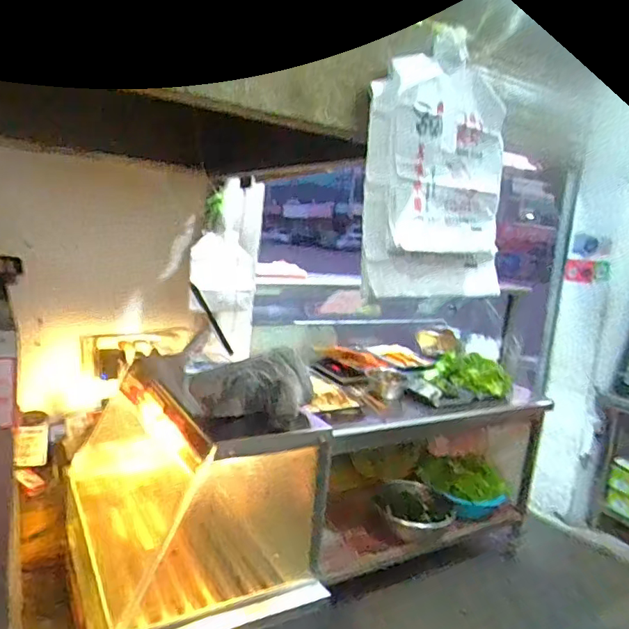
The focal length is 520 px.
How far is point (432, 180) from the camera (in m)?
0.682
